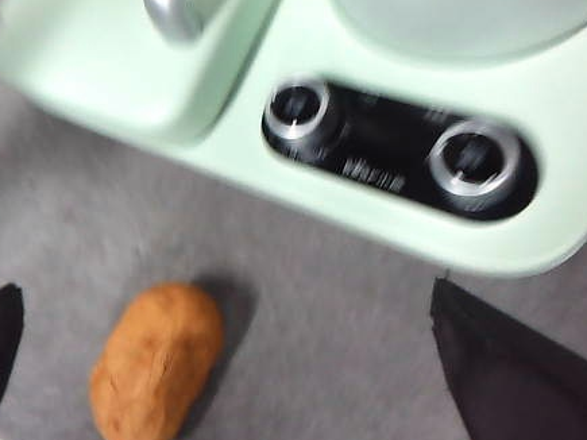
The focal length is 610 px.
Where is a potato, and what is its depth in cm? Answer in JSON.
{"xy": [163, 347], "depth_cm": 31.8}
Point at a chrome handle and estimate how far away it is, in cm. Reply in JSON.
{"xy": [172, 12], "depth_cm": 30.3}
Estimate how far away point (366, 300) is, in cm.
32.3
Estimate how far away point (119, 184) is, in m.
0.416
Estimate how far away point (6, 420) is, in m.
0.389
